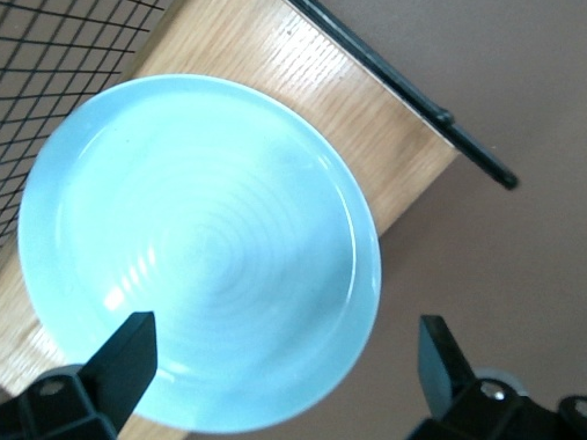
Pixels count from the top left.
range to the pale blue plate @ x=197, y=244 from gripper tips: 9 centimeters
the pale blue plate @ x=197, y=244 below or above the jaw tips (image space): above
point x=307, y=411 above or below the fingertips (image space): below
